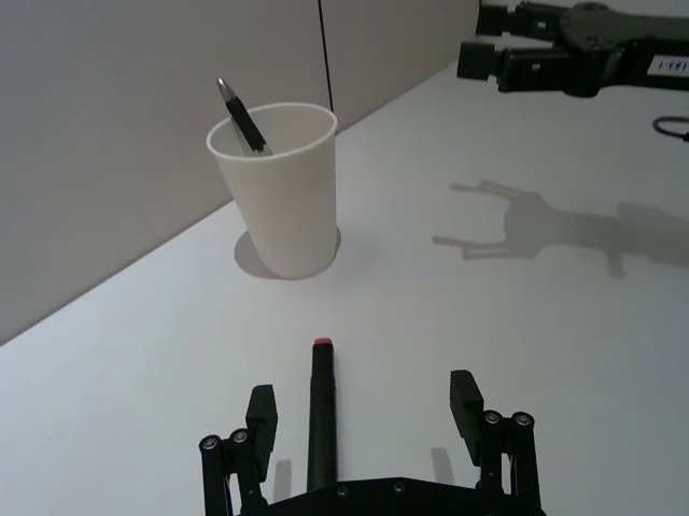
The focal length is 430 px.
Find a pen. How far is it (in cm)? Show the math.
Position in the image: (320, 402)
Edges: (309, 414), (336, 414)
Size in pixels = 336 - 309 = 27 px
Actual size ≈ 1.5 cm
Distance = focal length · actual size / size in pixels = 430 · 1.5 / 27 = 23.9 cm
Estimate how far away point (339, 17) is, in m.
0.475
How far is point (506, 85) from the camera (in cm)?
22.7
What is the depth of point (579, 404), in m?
0.245
